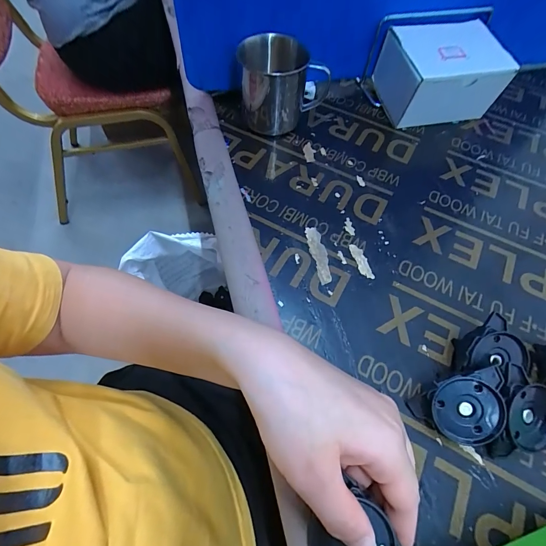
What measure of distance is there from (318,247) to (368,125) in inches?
7.26

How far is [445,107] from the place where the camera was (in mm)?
346

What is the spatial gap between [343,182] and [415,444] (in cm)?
23.8

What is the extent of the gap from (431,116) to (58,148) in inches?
39.59

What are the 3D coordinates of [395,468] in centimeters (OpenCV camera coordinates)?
(5.9, 9.4, 14.9)

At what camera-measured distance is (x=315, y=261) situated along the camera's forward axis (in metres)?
0.275

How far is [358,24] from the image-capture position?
30.0cm

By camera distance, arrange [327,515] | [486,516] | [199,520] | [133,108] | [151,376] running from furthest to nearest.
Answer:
[133,108], [151,376], [199,520], [486,516], [327,515]

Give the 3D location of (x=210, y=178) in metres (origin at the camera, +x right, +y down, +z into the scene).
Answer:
(-0.063, -0.094, 0.310)

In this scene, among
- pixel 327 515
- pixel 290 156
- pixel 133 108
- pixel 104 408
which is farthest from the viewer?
pixel 133 108

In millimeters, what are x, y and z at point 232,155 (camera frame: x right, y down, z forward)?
(-44, -127, 334)

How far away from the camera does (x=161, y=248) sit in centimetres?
58.2

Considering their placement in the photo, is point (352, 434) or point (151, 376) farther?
point (151, 376)

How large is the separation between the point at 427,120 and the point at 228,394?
404 millimetres

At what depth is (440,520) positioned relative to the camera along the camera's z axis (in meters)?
0.188

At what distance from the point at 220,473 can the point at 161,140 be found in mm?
951

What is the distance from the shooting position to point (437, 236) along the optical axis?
0.292 m

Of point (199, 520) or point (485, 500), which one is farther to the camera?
point (199, 520)

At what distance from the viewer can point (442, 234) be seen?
293 mm

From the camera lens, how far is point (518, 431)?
19.8 cm

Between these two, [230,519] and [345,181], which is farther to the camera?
[345,181]

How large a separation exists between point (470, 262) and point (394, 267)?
0.228 ft

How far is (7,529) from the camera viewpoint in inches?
7.01
